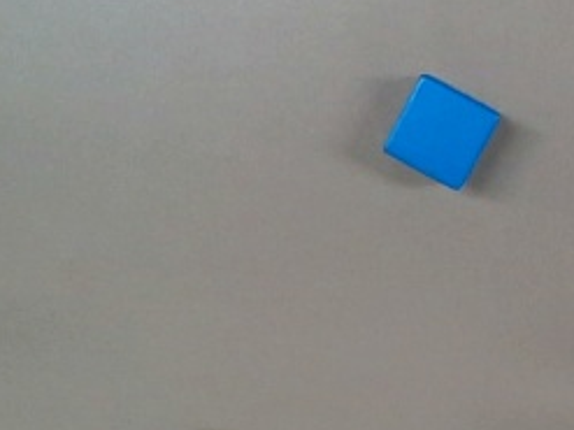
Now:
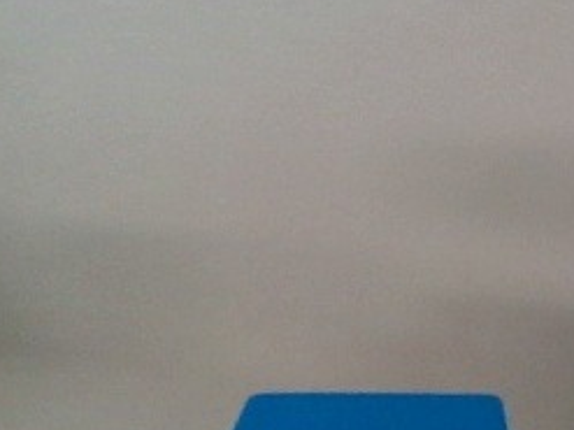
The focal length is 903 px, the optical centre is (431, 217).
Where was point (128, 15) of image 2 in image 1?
out of view
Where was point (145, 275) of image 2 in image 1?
[103, 74]
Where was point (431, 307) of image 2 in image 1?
[285, 92]
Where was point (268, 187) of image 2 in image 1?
[181, 13]
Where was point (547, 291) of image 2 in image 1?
[359, 80]
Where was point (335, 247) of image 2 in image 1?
[224, 53]
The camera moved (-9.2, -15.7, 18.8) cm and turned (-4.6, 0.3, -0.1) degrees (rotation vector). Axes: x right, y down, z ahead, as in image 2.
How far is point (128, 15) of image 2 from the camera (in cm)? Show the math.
Same point in image 1: out of view, so can't triangulate
Estimated depth ≈ 33.5 cm
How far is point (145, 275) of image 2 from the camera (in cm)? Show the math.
Same point in image 1: (103, 74)
Lens distortion: small
Corrected for the turn = (103, 74) rotated by (4.6, -0.3, 0.1) degrees = (93, -2)
Parallax in y = -2 − 275 = -277 px
Pixels from centre = -2 − 217 = -219 px
Depth = (focal length × move down − pixels from centre × move ahead) ÷ parallax = (903 × (-15.7) − (-219) × 18.8) ÷ (-277) = (-14177.1 − (-4117.2)) ÷ (-277) = -10059.9 ÷ (-277) = 36.3 cm
